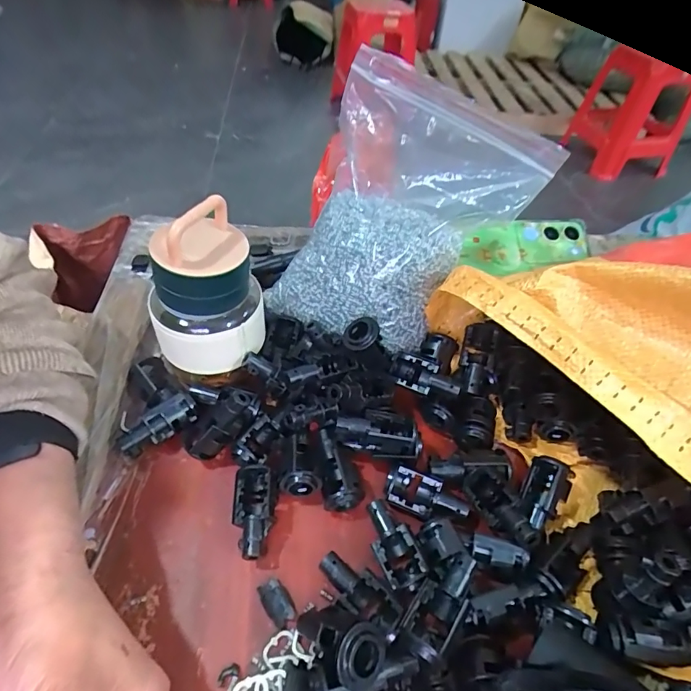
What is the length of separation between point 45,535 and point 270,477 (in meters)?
0.118

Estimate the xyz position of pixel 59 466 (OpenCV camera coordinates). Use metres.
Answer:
(-0.148, 0.063, 0.229)

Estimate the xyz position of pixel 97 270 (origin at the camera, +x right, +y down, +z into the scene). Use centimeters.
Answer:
(-42.8, -13.0, 76.3)

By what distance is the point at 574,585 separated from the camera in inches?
10.19

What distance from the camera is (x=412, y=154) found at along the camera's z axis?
1.103 feet

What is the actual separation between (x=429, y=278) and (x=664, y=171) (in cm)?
215.2

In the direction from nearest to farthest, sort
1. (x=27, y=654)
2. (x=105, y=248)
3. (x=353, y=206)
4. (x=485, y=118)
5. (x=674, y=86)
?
1. (x=27, y=654)
2. (x=485, y=118)
3. (x=353, y=206)
4. (x=105, y=248)
5. (x=674, y=86)

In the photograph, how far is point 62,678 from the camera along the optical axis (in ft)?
0.545

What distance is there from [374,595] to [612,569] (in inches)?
5.50

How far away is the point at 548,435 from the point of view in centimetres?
32.3

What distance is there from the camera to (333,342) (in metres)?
0.332

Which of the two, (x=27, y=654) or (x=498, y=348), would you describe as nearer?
(x=27, y=654)

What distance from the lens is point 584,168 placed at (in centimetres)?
187.0

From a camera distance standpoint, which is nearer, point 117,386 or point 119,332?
point 117,386

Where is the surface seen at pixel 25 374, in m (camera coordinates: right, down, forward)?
(-0.173, 0.016, 0.238)

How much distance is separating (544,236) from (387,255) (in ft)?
0.600

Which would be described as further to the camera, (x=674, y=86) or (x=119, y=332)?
(x=674, y=86)

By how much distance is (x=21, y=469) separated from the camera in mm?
217

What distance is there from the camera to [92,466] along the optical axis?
28.7cm

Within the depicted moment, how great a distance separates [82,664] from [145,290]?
28.6 cm

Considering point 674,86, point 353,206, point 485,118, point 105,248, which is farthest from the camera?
point 674,86

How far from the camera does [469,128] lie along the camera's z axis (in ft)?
1.045

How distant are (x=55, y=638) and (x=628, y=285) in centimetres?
31.4
